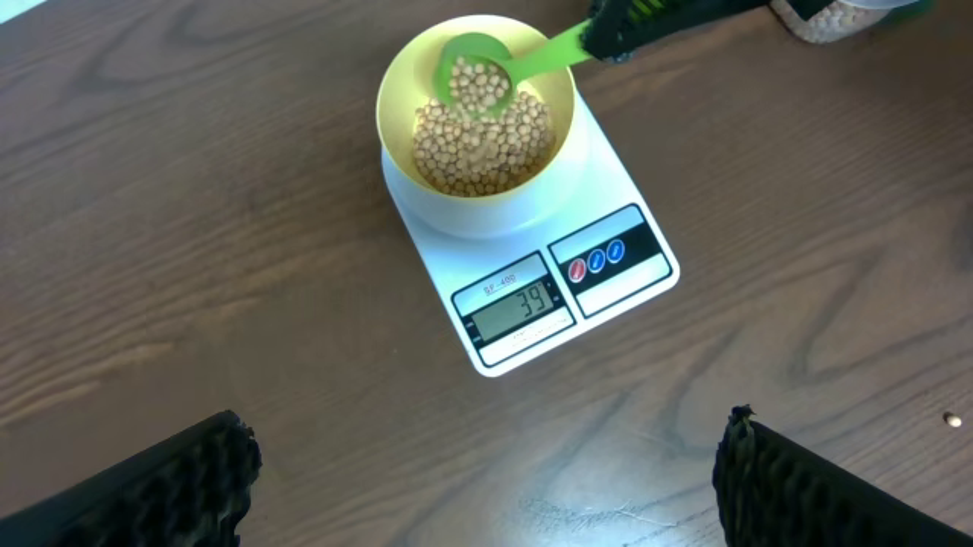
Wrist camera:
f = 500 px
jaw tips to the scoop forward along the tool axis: 210 mm
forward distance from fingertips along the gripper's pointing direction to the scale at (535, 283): 222 mm
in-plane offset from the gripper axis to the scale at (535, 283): right 31 mm and down 78 mm
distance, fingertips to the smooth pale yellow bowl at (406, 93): 273 mm
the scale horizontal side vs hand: right
